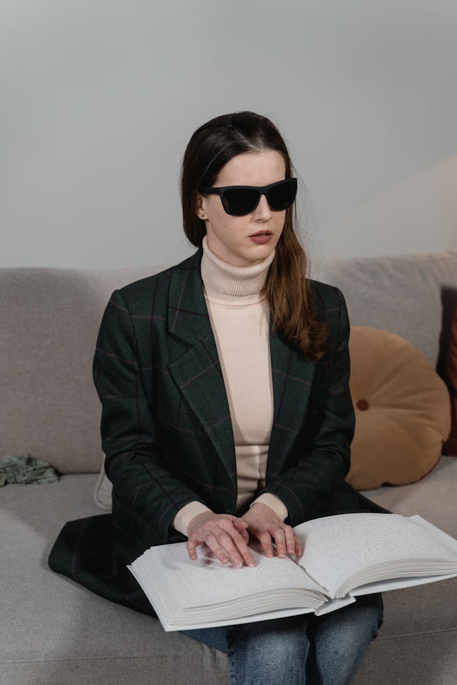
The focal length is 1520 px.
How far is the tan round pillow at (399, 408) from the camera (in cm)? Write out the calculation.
Opposite edges: (377, 329), (374, 489)
True size ~ 33.8 cm
Apparent size = sqrt((377 - 374)**2 + (489 - 329)**2) = 160 px
Depth = focal length * true size / apparent size = 1520 * 33.8 / 160 = 321.1 cm
